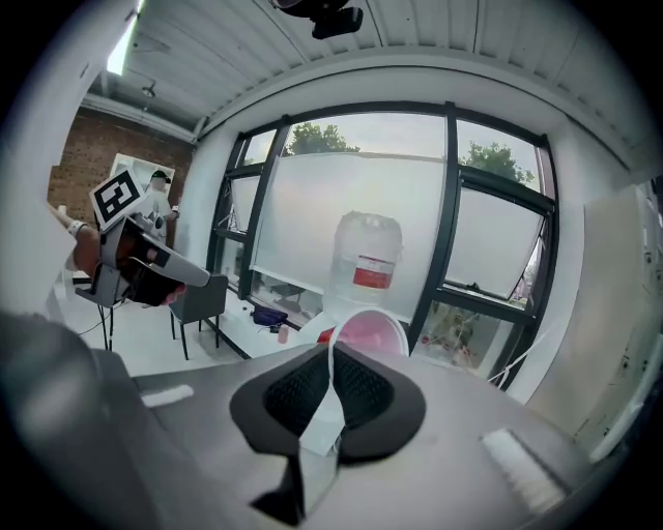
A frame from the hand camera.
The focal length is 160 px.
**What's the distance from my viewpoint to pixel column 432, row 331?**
39.5 in

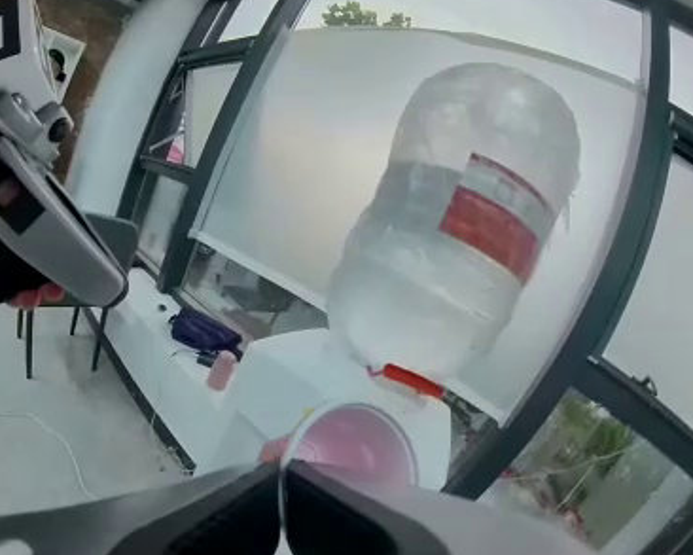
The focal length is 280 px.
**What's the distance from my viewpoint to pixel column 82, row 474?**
21.6 in

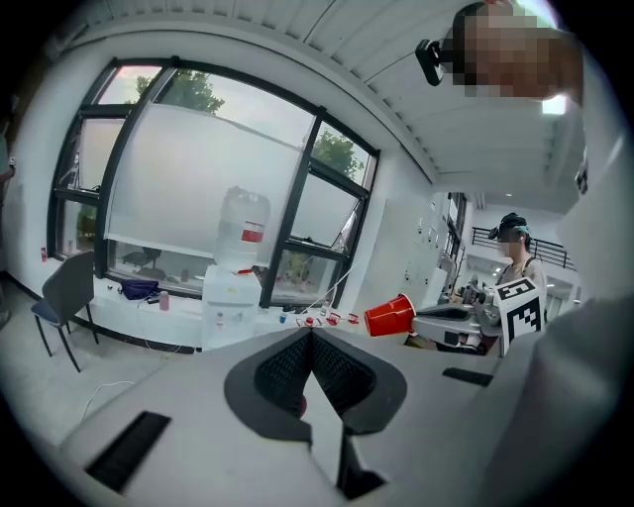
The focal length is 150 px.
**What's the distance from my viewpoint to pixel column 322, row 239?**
70.4 in

